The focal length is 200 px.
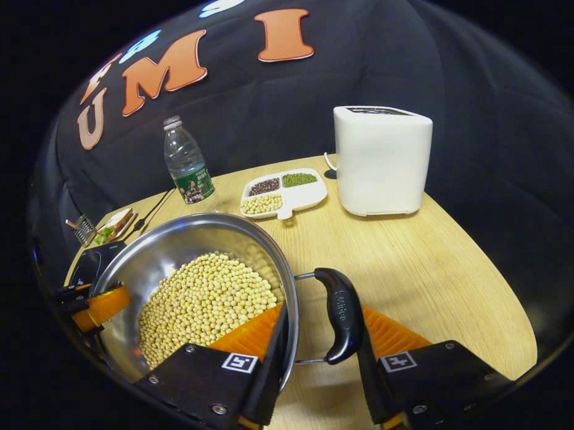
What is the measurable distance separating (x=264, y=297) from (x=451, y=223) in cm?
26.9

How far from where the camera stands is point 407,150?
0.184 meters

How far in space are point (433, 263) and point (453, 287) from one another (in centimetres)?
4.2

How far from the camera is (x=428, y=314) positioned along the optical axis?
0.123 metres

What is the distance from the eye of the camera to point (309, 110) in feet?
1.696

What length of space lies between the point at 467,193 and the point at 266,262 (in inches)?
26.71

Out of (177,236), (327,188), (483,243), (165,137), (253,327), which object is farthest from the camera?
(483,243)

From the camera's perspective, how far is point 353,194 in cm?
24.5

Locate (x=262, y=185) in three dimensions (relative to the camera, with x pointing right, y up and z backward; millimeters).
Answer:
(-53, 71, -408)

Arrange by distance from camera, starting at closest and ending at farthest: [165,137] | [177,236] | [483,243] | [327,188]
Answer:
[177,236], [165,137], [327,188], [483,243]

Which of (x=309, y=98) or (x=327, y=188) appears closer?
(x=327, y=188)

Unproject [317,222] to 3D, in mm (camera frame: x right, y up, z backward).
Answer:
(44, -12, -280)

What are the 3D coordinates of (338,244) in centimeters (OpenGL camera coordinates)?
(6.3, -4.1, -23.4)

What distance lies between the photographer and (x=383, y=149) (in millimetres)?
192

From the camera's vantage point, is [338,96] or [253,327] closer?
[253,327]

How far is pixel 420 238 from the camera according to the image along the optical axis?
20.5 centimetres

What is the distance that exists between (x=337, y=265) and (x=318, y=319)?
0.074 metres

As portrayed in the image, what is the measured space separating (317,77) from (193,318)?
0.673m

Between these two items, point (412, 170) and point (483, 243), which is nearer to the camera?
point (412, 170)

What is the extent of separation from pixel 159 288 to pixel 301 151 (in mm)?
561

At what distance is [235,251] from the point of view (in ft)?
0.702

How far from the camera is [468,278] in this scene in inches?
5.26

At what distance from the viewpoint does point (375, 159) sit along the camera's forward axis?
7.98 inches
